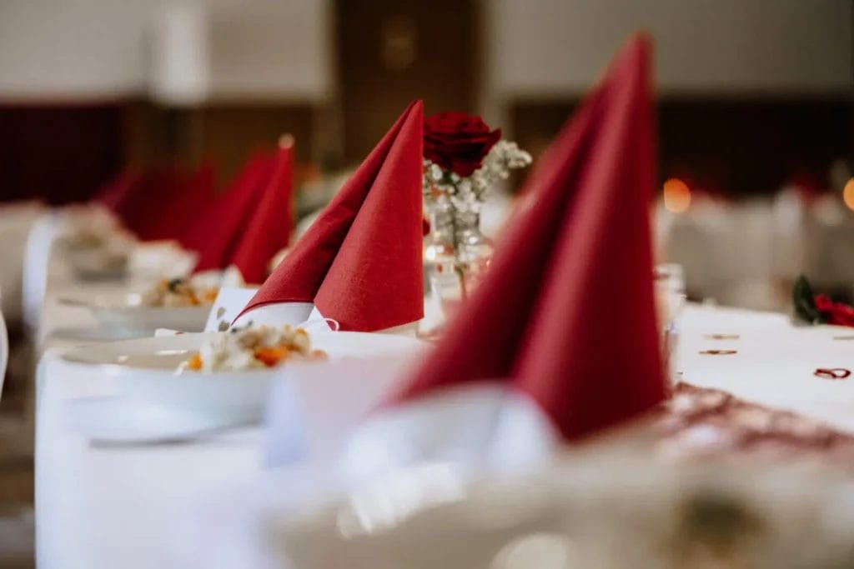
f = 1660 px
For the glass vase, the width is 5 centimetres.
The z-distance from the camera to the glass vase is 132 centimetres.
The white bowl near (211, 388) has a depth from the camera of 98 centimetres.
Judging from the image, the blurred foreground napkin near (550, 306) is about 23 centimetres long.
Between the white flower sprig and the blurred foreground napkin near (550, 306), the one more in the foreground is the blurred foreground napkin.
